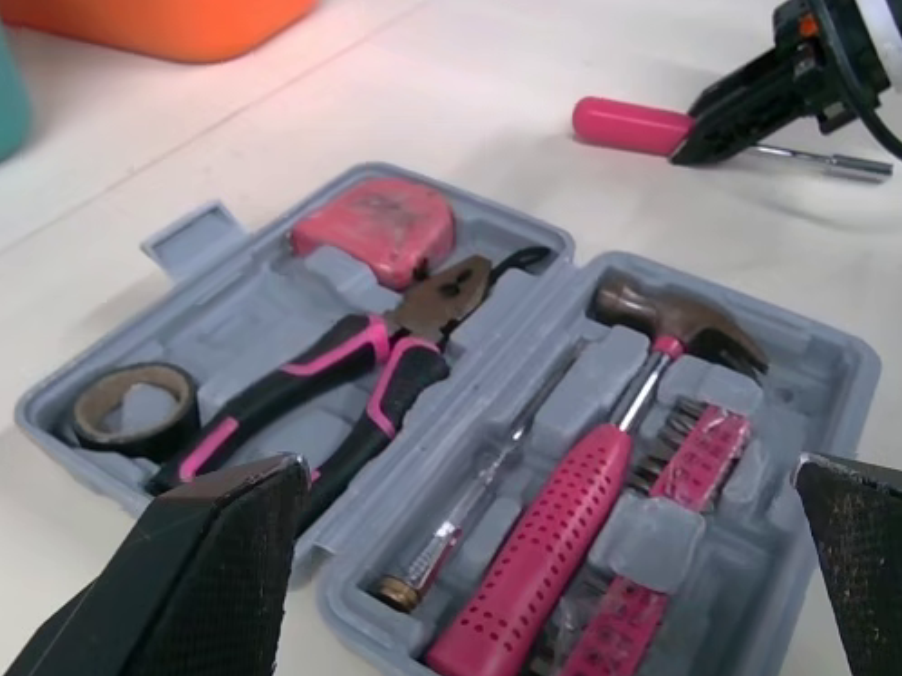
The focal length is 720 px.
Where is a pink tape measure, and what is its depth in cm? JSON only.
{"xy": [379, 223], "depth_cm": 31.6}
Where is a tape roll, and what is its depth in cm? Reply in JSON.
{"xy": [131, 401], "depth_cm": 25.8}
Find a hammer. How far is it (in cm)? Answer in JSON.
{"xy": [558, 535], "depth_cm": 22.1}
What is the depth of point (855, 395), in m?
0.266
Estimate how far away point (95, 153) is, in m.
0.388
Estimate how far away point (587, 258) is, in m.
0.342
